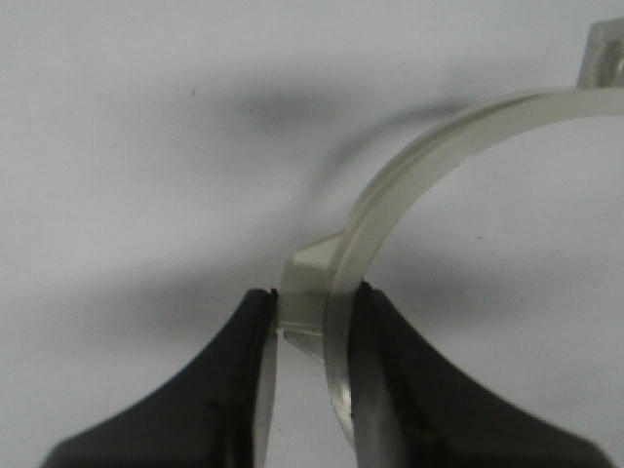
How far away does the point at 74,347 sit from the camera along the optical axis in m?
0.176

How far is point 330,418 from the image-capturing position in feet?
0.643

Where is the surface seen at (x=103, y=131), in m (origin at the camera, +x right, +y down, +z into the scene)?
(-0.073, -0.028, 0.169)

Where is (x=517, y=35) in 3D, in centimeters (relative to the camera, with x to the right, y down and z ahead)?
(8.0, -6.9, 18.9)

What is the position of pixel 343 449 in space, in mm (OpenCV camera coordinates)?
(13, 98, 199)

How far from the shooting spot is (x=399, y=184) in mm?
117

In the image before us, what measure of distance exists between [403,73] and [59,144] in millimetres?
126

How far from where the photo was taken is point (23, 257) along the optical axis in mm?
169

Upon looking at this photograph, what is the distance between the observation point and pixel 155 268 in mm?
177

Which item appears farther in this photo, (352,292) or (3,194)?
(3,194)

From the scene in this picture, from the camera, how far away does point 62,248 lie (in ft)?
0.560

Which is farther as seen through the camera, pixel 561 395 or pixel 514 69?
pixel 561 395

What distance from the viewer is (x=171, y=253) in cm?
17.7

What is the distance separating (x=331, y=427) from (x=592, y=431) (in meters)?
0.121

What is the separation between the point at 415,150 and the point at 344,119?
0.056 meters

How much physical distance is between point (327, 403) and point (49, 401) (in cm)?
10.4

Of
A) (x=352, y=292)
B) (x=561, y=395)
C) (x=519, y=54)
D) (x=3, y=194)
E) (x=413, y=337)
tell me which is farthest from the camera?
(x=561, y=395)

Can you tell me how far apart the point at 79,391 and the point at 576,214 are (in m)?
0.209

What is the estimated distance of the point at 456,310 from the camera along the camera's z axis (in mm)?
200

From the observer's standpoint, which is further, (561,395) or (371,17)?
(561,395)

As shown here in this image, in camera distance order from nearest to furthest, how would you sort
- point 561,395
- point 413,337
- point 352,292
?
1. point 413,337
2. point 352,292
3. point 561,395

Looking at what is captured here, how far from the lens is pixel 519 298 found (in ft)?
0.669

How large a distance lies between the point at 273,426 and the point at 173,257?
7.9 cm
